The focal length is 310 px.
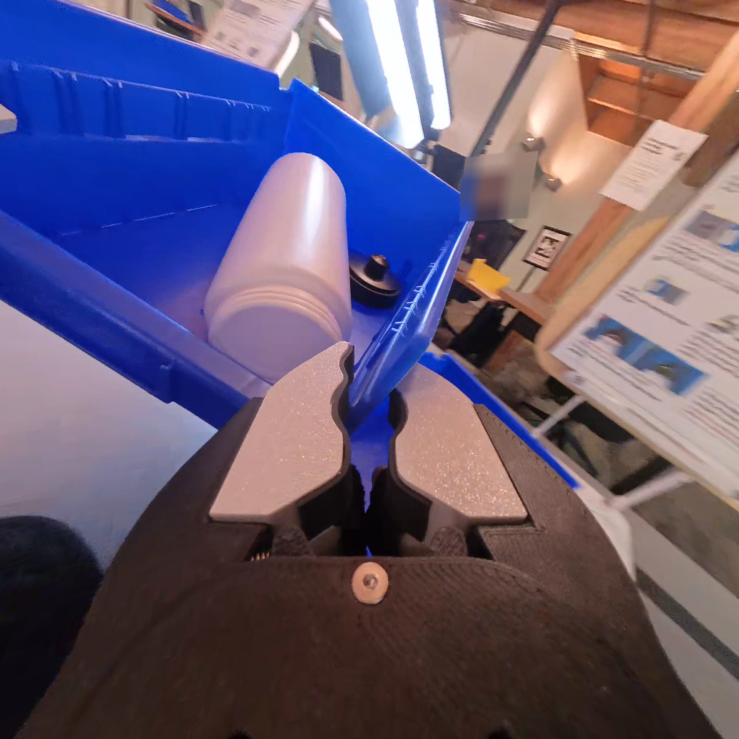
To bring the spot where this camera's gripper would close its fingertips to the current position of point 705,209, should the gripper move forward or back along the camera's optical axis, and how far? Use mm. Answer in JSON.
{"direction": "forward", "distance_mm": 218}

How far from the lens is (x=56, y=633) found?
0.150 metres

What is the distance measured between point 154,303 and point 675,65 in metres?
4.974

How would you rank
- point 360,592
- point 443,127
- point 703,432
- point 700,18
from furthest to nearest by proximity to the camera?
1. point 700,18
2. point 443,127
3. point 703,432
4. point 360,592

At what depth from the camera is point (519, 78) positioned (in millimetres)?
1194

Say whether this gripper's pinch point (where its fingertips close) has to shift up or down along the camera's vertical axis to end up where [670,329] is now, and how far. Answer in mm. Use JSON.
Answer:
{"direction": "up", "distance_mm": 40}

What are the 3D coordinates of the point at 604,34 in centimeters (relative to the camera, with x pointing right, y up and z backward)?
(244.9, 348.7, -322.6)

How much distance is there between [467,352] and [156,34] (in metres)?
2.183

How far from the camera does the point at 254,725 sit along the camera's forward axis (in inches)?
1.47

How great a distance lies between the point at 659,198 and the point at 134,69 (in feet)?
22.977

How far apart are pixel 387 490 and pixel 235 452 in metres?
0.039

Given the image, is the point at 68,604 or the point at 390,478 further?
the point at 68,604

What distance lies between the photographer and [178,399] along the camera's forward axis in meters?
0.127

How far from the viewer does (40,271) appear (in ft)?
0.348

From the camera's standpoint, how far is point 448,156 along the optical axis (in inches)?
63.99

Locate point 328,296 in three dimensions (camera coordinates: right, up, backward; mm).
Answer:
(-21, 38, -162)

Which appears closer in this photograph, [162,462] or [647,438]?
[162,462]

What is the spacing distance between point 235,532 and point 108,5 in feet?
21.703

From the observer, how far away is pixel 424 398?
0.317 feet

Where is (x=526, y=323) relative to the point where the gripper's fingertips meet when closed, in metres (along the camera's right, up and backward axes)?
(0.844, 0.241, -1.520)

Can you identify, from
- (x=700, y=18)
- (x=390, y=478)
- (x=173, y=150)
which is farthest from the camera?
(x=700, y=18)

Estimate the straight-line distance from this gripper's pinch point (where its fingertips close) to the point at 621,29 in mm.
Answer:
5172

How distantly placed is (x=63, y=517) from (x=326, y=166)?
312mm

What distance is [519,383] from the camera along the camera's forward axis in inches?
114.12

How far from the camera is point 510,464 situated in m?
0.076

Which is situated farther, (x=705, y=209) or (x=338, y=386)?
(x=705, y=209)

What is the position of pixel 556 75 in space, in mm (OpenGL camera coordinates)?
(2290, 3602, -3800)
